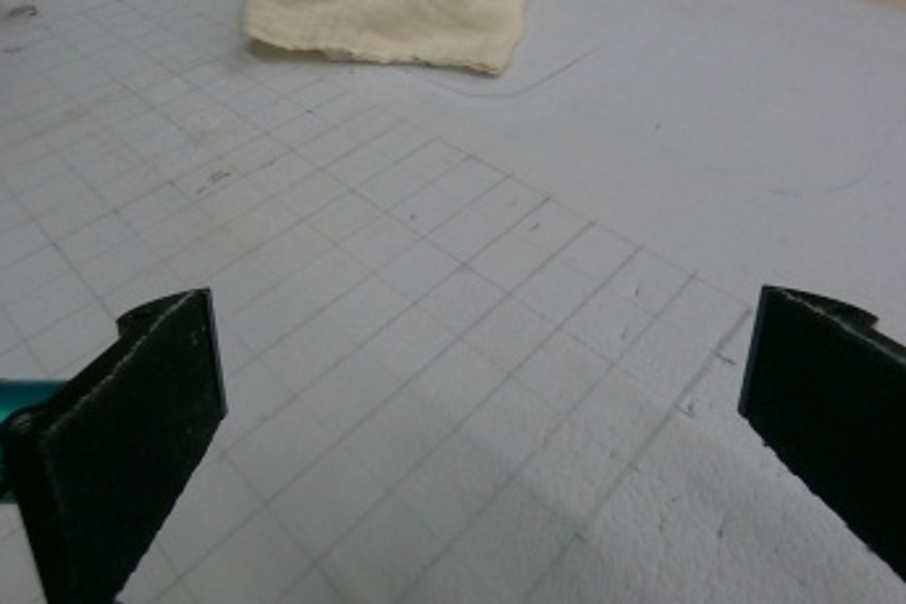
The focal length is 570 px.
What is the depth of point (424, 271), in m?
0.191
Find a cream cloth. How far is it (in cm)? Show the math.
Location: (413, 19)
Endpoints: (245, 23), (521, 23)
Apparent size = 521 − 245 = 276 px
Physical size ≈ 14.6 cm
Depth = focal length × physical size / apparent size = 570 × 14.6 / 276 = 30.2 cm
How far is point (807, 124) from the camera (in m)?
0.242
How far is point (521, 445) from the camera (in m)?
0.148
